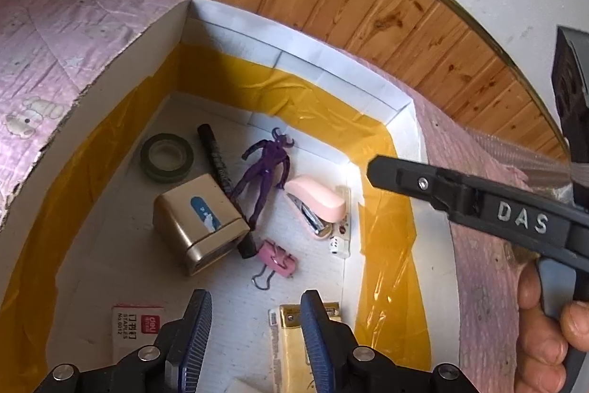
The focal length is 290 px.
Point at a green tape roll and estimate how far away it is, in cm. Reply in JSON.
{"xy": [167, 155], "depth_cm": 24.6}
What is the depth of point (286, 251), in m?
0.25
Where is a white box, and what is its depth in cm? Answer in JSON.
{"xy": [124, 63], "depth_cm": 13.8}
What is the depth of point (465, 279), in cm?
32.9
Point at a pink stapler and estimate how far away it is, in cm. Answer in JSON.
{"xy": [316, 206], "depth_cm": 24.7}
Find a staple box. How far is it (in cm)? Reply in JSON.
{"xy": [136, 327], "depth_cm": 17.4}
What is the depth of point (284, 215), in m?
0.27
